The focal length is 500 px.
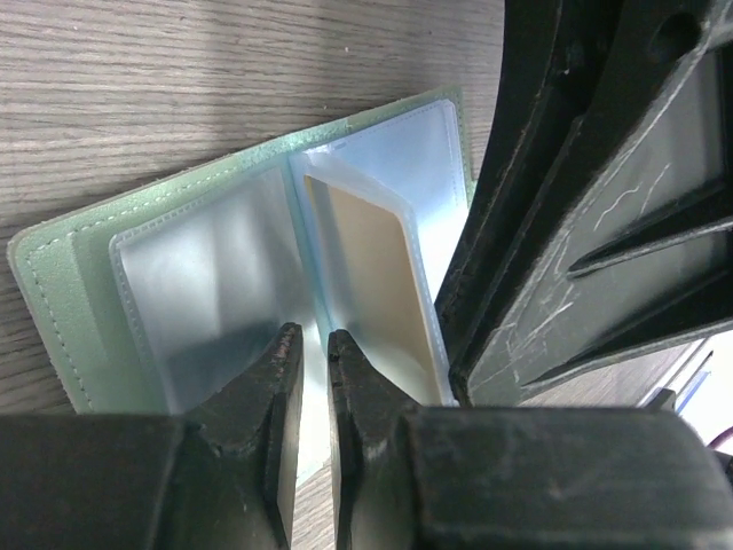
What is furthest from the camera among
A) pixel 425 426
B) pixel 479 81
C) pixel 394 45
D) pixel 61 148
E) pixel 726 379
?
pixel 726 379

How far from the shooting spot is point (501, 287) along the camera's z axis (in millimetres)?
107

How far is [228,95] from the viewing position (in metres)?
0.13

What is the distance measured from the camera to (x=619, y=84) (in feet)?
0.33

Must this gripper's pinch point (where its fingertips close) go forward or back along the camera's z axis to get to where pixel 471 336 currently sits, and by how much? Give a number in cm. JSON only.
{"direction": "back", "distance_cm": 4.0}

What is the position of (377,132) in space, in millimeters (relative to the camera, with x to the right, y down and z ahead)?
(3, -46, 161)

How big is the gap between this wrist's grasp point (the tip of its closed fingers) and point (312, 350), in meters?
0.006

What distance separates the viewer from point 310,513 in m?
0.17

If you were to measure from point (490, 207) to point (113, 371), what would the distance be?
96mm

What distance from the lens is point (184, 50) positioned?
118 mm

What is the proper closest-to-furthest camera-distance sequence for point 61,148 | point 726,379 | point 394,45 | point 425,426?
point 425,426 < point 61,148 < point 394,45 < point 726,379

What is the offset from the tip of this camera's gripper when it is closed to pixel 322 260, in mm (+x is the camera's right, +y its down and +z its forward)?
(4, -23, -6)

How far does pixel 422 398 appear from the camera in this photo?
4.79 inches

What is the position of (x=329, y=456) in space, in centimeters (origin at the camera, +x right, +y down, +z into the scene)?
(-1.3, 6.3, 16.9)

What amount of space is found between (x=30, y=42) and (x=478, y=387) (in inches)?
4.57

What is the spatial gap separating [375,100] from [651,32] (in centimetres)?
8.9

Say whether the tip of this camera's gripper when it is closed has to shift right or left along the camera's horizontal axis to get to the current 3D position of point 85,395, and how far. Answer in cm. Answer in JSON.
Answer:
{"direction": "left", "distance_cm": 4.7}

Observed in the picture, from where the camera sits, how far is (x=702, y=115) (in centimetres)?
10.8

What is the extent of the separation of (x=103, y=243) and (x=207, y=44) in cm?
5.7

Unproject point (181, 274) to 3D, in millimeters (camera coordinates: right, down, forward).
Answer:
(-46, 0, 119)

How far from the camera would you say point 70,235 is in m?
0.10

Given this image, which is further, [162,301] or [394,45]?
[394,45]

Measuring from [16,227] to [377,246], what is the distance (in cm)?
7.9

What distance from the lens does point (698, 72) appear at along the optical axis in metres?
0.10

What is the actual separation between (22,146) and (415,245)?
8.5cm

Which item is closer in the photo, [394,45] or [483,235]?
[483,235]

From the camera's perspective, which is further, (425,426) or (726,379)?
(726,379)
